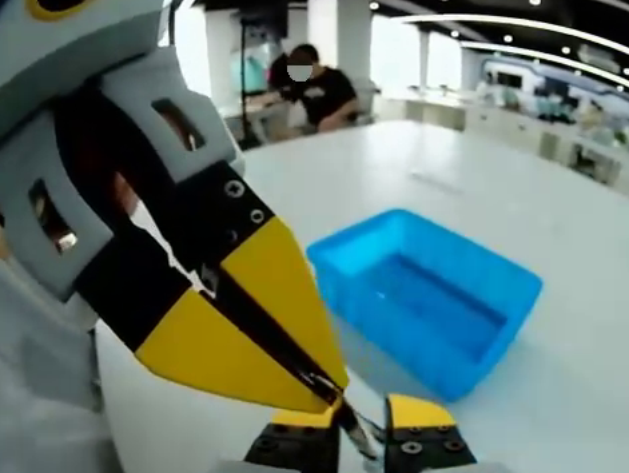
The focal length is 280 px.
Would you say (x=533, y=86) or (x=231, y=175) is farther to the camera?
(x=533, y=86)

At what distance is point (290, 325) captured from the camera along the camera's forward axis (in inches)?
2.71

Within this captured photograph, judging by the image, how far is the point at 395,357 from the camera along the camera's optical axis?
0.19 m

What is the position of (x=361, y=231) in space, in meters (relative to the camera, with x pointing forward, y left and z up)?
(0.271, -0.045, 0.005)

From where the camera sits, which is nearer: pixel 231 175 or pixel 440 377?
pixel 231 175

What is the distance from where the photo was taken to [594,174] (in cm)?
244.6

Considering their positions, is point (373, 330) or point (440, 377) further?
point (373, 330)

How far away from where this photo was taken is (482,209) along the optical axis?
40.1 centimetres

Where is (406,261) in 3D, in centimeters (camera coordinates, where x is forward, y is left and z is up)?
(29.2, -9.8, -2.6)

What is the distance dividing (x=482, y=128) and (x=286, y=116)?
71.52 inches

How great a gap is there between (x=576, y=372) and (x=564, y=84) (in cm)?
534.7

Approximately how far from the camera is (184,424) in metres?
0.16

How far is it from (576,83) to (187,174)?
5.50m

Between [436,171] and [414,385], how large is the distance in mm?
490

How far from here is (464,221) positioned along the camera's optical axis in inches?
14.59

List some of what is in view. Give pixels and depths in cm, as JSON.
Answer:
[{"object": "blue container", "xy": [432, 290], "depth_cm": 25.4}, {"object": "thin dark tweezers", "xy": [273, 322], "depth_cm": 6.8}]

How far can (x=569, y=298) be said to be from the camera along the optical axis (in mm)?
215

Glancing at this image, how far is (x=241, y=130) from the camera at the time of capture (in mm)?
2213
